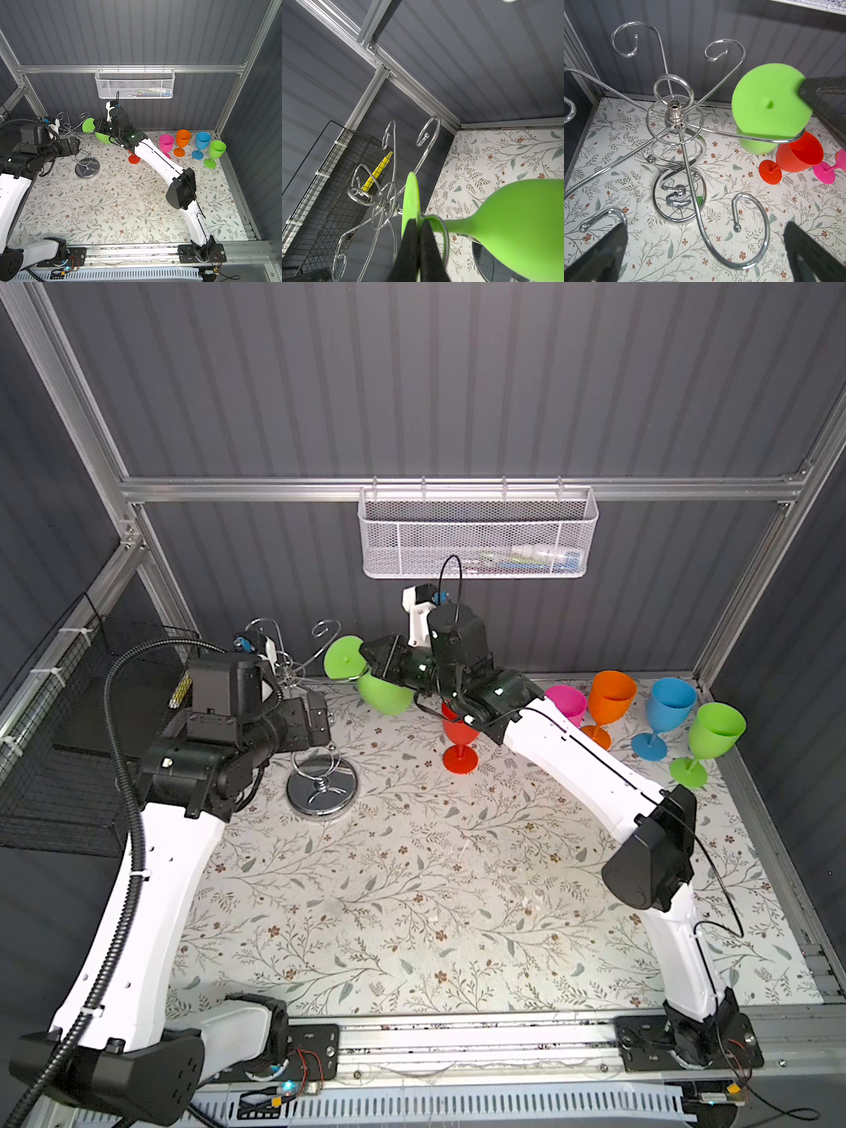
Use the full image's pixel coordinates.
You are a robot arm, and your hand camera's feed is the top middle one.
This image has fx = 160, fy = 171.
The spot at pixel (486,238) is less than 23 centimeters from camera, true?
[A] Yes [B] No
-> [A] Yes
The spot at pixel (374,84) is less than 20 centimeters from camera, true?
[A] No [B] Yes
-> [A] No
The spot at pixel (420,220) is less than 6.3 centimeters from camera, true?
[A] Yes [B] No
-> [B] No
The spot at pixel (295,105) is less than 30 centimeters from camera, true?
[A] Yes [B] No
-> [B] No
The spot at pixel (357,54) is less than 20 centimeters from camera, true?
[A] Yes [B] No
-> [B] No
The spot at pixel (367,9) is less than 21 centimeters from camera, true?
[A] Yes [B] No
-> [B] No
